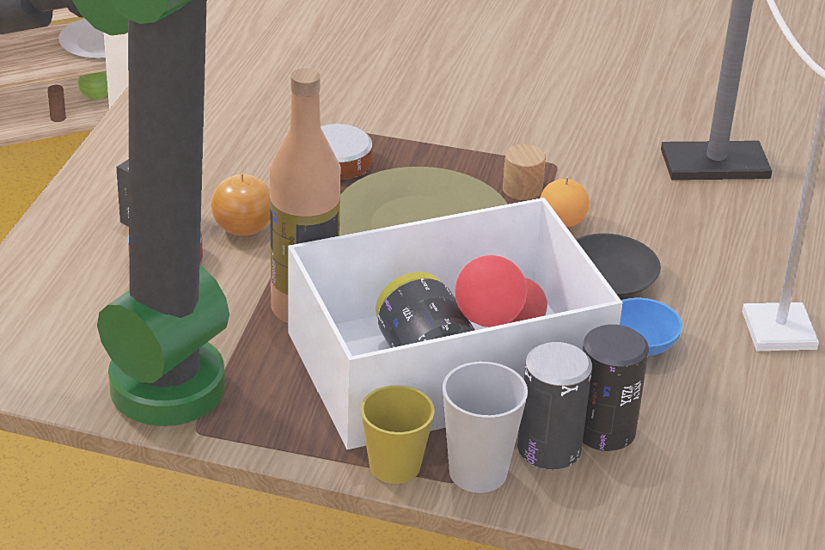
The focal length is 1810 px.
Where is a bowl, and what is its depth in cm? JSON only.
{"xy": [621, 261], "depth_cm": 212.7}
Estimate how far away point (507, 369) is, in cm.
179.3
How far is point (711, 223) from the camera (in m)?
2.205
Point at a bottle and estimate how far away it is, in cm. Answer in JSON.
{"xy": [301, 186], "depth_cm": 190.1}
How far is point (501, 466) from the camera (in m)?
1.795
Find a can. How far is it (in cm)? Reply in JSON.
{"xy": [614, 386], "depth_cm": 181.3}
